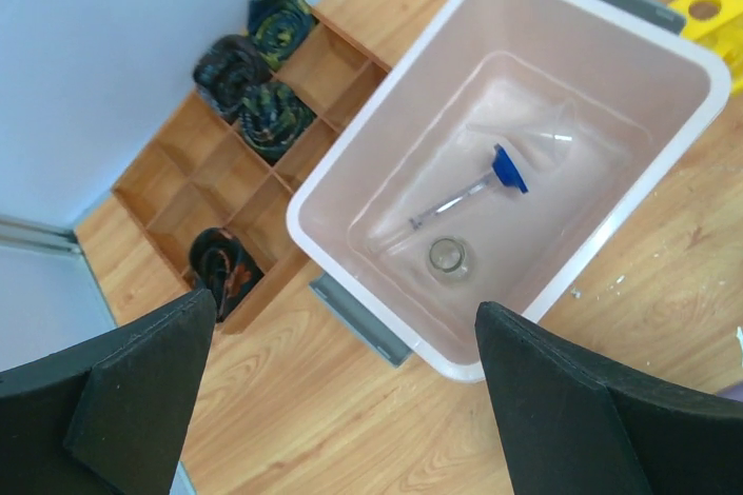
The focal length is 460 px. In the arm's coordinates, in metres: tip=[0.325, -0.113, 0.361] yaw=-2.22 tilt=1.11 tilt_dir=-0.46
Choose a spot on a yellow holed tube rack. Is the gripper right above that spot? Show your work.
Yellow holed tube rack: pixel (736, 20)
Where the gripper would land: (464, 331)
Offset right in the picture ≈ 0.231 m
Offset up in the picture ≈ 0.248 m
Picture right, in the arm's axes = (cos(yaw), sin(yaw)) = (cos(-2.22), sin(-2.22)) = (-0.605, -0.797)
Picture up, in the arm's axes = (-sin(yaw), cos(yaw)) = (0.797, -0.605)
Move = offset right × picture right + offset up × picture up = 0.231 × (-0.605, -0.797) + 0.248 × (0.797, -0.605) = (0.058, -0.334) m
Goal = tip + move = (0.325, -0.113) + (0.058, -0.334) = (0.383, -0.447) m
Distance to move = √(0.058² + (-0.334)²) = 0.339 m
Lined up (within 0.02 m)? 0.339 ≥ 0.02, so no
